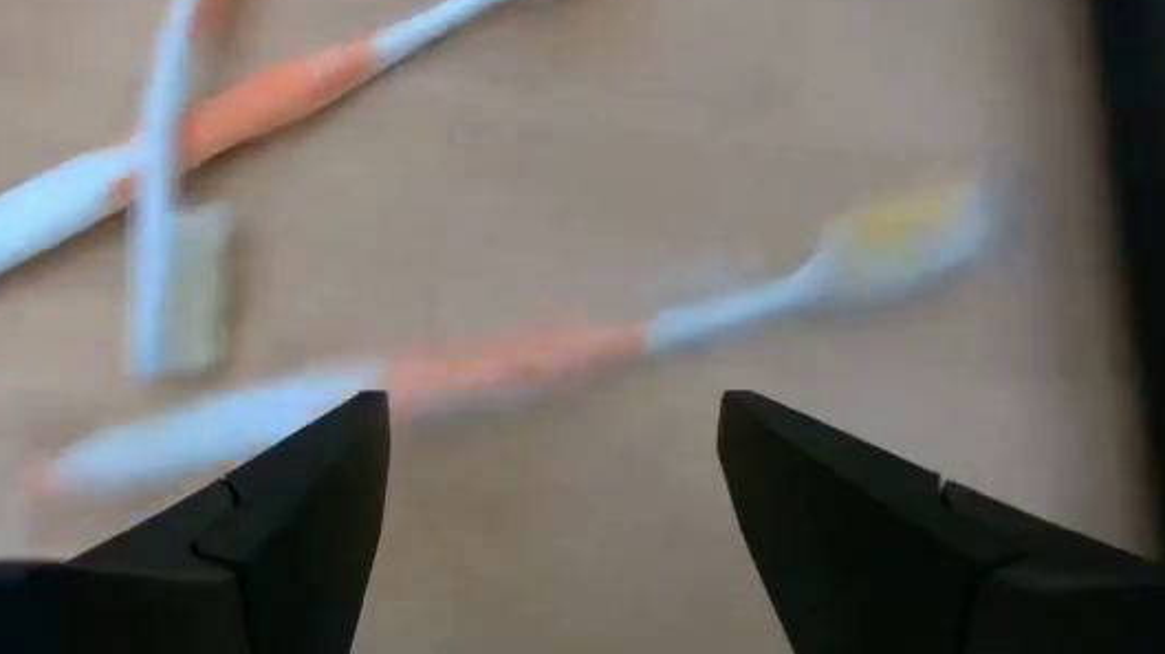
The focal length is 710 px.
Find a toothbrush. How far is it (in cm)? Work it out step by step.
Location: (901, 241)
Opposite edges: (51, 495), (990, 221)
Span in pixels = √((990 - 51)² + (495 - 221)²) = 978 px
Physical span ≈ 18.7 cm
Distance from the camera = focal length · physical span / span in pixels = 710 · 18.7 / 978 = 13.6 cm
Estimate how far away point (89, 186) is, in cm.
14.1
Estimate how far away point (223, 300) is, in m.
0.139
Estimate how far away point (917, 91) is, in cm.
14.5
